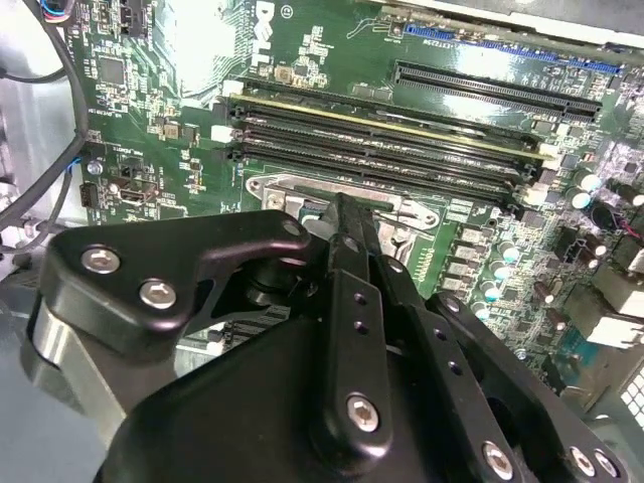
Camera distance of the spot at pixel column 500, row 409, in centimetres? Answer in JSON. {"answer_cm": 9.7}
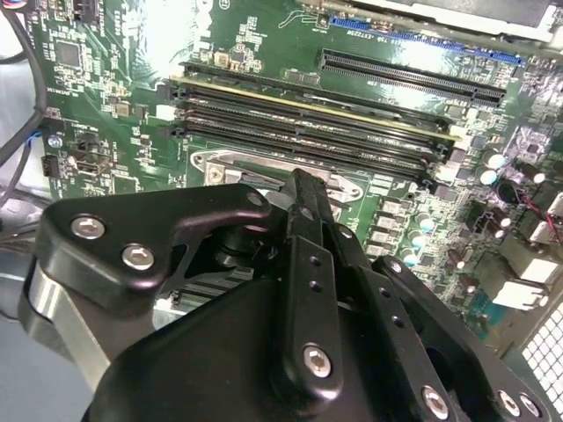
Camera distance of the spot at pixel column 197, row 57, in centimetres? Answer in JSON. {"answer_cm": 18.1}
